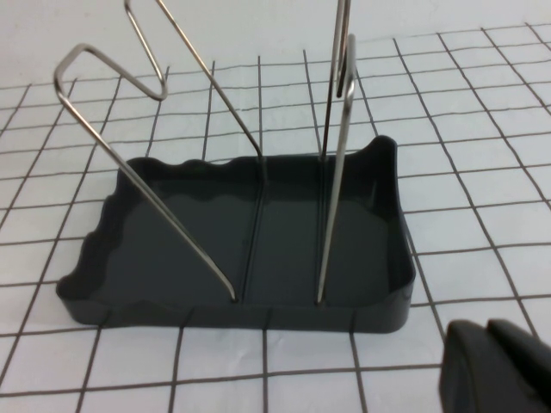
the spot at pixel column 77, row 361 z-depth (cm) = 29.8
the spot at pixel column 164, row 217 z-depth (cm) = 38.4
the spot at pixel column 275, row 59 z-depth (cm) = 56.6
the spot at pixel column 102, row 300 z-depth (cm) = 33.1
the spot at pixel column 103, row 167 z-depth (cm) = 44.0
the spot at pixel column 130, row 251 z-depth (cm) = 36.1
